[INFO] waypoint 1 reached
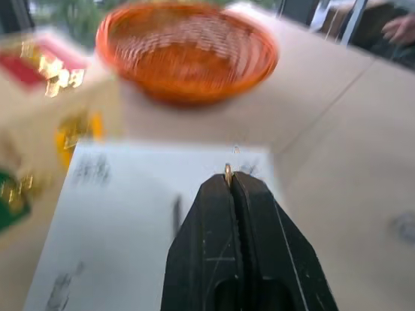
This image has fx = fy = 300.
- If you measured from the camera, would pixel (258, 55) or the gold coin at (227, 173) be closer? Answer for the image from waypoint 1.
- the gold coin at (227, 173)
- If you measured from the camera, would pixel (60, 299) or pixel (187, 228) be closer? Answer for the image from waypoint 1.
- pixel (187, 228)
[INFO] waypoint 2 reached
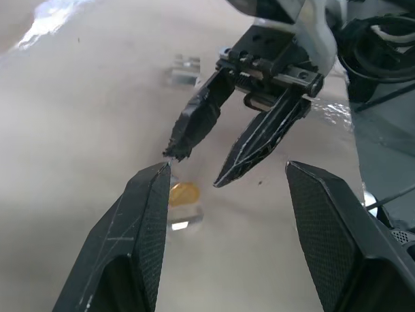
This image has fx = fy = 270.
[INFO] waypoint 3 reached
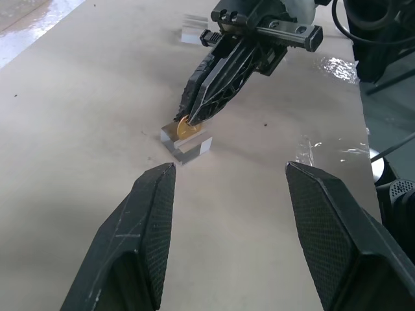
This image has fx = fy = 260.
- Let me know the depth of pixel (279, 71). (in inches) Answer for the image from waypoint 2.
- 6.8 in
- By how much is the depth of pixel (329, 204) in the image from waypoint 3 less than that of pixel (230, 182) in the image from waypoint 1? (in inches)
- 0.8 in
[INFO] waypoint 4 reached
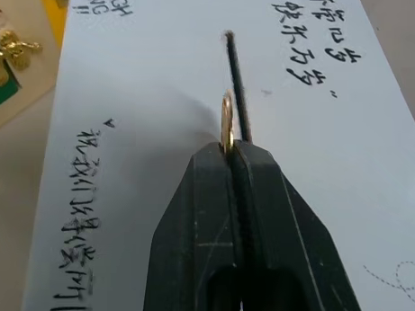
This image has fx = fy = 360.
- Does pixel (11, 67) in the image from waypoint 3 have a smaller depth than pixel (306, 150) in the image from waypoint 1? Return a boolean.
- true
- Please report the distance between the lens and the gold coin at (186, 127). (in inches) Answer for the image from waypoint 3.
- 7.6 in
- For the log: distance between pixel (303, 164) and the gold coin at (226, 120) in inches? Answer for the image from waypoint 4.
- 1.1 in
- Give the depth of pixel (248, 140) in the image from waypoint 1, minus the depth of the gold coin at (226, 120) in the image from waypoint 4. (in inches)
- 12.2 in
